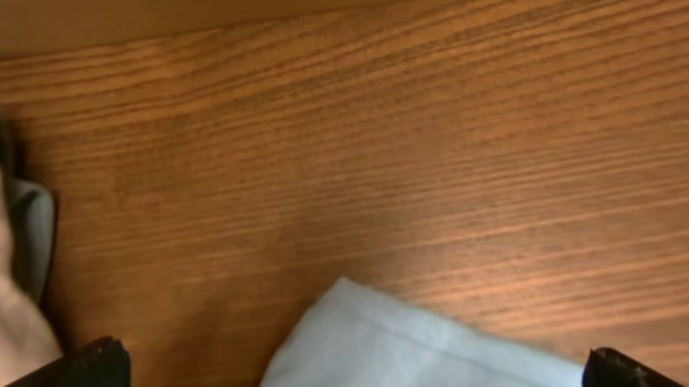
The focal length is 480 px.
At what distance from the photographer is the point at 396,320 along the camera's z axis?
0.621 ft

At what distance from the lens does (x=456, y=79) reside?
0.220 m

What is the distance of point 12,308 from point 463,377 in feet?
0.537

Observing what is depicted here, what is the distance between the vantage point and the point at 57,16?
8.38 inches

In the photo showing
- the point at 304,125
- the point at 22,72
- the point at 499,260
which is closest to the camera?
the point at 499,260

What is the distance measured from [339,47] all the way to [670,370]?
195mm

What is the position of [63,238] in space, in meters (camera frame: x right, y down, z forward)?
(-0.124, 0.020, 0.213)

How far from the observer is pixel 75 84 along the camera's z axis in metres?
0.238

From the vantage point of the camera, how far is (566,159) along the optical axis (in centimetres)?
20.4

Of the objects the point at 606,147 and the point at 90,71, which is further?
the point at 90,71

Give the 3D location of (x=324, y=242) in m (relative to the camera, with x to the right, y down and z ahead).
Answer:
(-0.008, 0.021, 0.203)

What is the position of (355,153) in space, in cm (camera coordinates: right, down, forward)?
(0.5, -1.8, 21.3)

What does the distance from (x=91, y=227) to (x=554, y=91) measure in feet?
0.711

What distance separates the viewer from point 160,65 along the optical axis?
236 mm

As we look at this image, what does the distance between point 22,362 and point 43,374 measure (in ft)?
0.337

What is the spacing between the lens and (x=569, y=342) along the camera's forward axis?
0.182m

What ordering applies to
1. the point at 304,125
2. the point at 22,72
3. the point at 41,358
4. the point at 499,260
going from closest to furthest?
the point at 41,358, the point at 499,260, the point at 304,125, the point at 22,72

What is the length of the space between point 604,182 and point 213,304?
0.173m

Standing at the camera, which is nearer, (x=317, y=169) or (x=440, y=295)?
(x=440, y=295)

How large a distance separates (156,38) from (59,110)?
5.8 centimetres

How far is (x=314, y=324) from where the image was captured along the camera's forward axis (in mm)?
192

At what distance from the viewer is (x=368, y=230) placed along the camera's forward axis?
20.2 centimetres

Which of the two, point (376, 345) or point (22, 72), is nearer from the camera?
point (376, 345)
